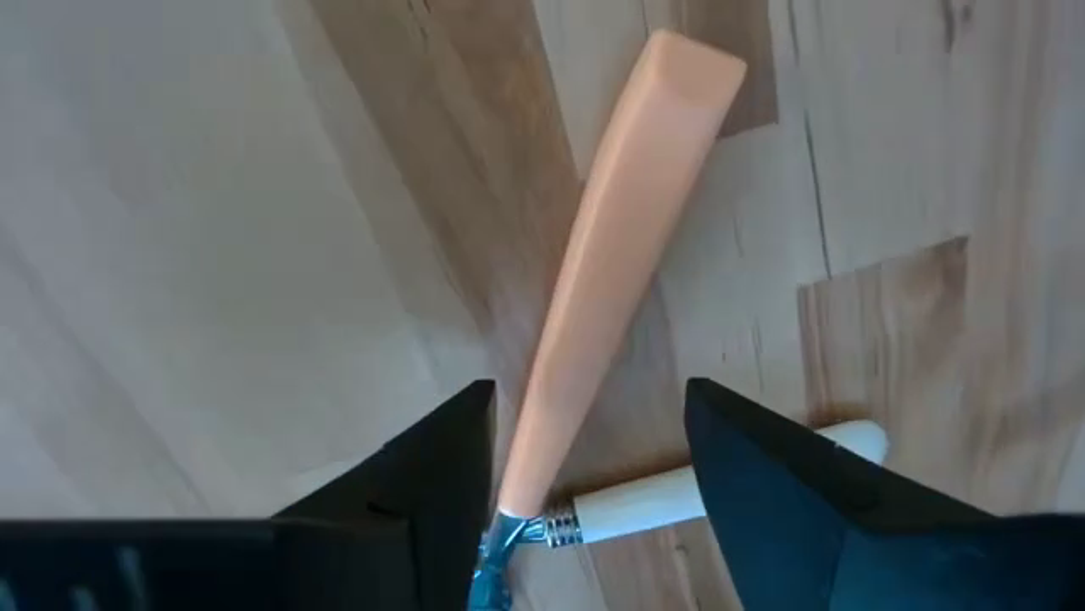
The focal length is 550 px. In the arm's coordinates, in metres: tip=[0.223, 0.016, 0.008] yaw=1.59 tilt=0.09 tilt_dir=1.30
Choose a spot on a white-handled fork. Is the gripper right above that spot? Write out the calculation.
White-handled fork: at (678, 496)
Going straight down, the gripper lands at: (585, 370)
Offset right in the picture ≈ 0.028 m
Offset up in the picture ≈ -0.043 m
Picture right, in the arm's axes = (cos(yaw), sin(yaw)) = (cos(1.59), sin(1.59)) = (-0.019, 1.000)
Picture up, in the arm's axes = (-sin(yaw), cos(yaw)) = (-1.000, -0.019)
Move = offset right · picture right + offset up · picture up = 0.028 · (-0.019, 1.000) + (-0.043) · (-1.000, -0.019) = (0.042, 0.029) m
Target = tip + move = (0.223, 0.016) + (0.042, 0.029) = (0.265, 0.045) m
Length of the move = √(0.042² + 0.029²) = 0.051 m
Lined up (within 0.02 m)? 0.051 ≥ 0.02, so no
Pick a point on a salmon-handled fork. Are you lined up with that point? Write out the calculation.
Salmon-handled fork: at (611, 274)
Going straight down, the gripper lands at: (585, 370)
Offset right in the picture ≈ 0.005 m
Offset up in the picture ≈ 0.023 m
Picture right, in the arm's axes = (cos(yaw), sin(yaw)) = (cos(1.59), sin(1.59)) = (-0.019, 1.000)
Picture up, in the arm's axes = (-sin(yaw), cos(yaw)) = (-1.000, -0.019)
Move = offset right · picture right + offset up · picture up = 0.005 · (-0.019, 1.000) + 0.023 · (-1.000, -0.019) = (-0.023, 0.005) m
Target = tip + move = (0.223, 0.016) + (-0.023, 0.005) = (0.200, 0.021) m
Length of the move = √((-0.023)² + 0.005²) = 0.024 m
Lined up (within 0.02 m)? 0.024 ≥ 0.02, so no
